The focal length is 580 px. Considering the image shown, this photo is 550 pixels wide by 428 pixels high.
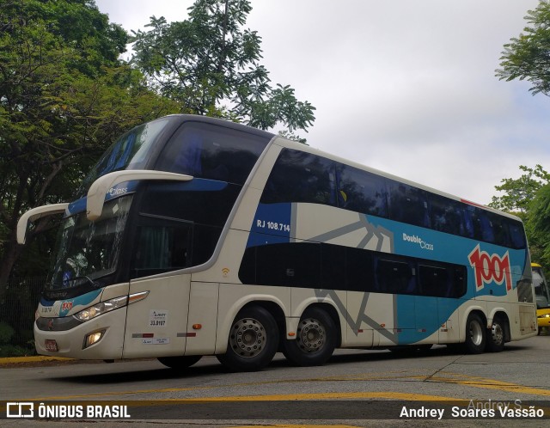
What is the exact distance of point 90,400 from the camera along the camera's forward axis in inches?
254

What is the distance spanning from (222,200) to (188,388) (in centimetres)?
328

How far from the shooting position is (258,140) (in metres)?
10.5

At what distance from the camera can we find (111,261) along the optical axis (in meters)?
8.46

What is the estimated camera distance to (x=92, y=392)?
7.48 m

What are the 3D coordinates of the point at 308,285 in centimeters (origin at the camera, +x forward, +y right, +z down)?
(1073, 61, 132)

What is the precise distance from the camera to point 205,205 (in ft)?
30.9

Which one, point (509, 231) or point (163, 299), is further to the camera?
point (509, 231)

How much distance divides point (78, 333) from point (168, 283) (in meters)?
1.44

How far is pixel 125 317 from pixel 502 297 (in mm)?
11890

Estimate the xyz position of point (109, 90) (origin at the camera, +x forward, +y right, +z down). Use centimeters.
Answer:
(1619, -461, -343)

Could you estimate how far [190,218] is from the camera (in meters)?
9.20

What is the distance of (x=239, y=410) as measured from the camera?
223 inches

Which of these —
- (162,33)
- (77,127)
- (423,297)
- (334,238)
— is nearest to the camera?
(334,238)

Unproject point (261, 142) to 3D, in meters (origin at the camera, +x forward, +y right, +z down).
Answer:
(10.55, -0.24, -1.30)

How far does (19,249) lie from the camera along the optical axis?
15.8 m

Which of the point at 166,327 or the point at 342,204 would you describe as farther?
the point at 342,204

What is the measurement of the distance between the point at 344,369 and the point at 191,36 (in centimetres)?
1959

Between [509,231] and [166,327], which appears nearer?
[166,327]

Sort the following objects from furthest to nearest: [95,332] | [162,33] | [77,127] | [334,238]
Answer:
1. [162,33]
2. [77,127]
3. [334,238]
4. [95,332]

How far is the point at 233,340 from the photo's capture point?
9.51 meters

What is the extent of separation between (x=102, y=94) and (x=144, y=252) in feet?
28.3

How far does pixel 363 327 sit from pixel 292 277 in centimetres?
219
